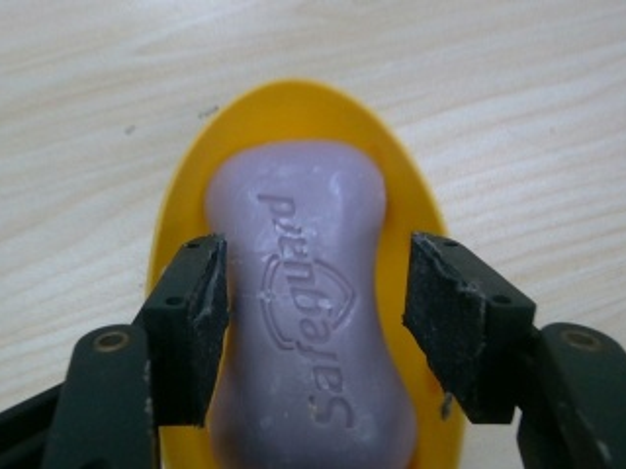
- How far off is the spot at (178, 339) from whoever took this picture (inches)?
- It's 2.7 inches away.
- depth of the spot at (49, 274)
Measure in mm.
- I'd estimate 153 millimeters.
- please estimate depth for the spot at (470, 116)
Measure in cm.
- The camera is 17.7 centimeters from the spot at (470, 116).
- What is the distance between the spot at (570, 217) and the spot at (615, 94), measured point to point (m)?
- It comes to 0.058 meters.
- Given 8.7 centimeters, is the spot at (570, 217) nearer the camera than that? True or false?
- false
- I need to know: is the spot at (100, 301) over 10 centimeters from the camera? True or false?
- true
